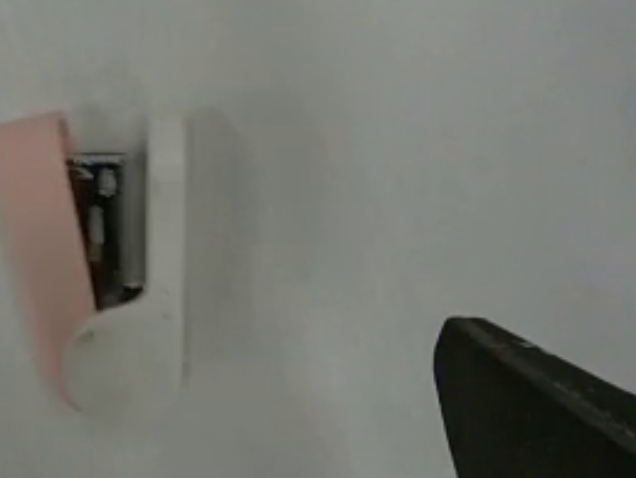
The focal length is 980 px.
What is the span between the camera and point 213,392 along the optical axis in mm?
236

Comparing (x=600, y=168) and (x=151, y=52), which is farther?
(x=600, y=168)

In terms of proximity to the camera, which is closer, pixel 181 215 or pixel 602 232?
pixel 181 215

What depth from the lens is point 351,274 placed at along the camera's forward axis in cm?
23.6

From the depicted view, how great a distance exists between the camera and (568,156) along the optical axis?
0.240m

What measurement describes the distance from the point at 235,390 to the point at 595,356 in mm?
88

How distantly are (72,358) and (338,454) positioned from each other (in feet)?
0.250

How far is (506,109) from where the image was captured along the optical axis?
23.4cm

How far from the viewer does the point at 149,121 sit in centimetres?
21.9

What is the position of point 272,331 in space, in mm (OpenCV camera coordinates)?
(-11, 22, 236)

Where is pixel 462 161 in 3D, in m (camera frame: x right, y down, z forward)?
(0.033, -0.018, 0.235)

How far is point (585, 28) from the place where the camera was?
9.20 inches

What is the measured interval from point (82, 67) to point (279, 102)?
0.150 feet

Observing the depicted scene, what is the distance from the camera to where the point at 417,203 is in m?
0.235

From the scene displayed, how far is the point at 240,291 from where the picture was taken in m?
0.232

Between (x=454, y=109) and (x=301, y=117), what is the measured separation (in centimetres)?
3.5

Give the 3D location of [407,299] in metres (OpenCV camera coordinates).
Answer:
(0.020, 0.014, 0.240)

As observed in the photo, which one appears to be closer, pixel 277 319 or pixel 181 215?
pixel 181 215

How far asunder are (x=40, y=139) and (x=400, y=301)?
3.69 inches

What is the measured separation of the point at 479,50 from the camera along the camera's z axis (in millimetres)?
230

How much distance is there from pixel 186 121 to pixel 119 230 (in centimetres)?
3.1
